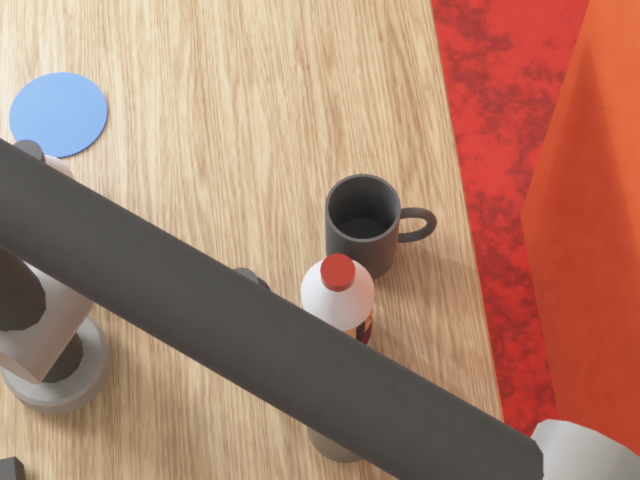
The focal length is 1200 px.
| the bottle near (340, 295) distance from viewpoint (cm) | 103 |
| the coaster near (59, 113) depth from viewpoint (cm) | 126 |
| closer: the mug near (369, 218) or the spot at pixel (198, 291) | spot at pixel (198, 291) |
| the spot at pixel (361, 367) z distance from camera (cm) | 68 |
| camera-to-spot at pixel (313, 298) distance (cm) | 104 |
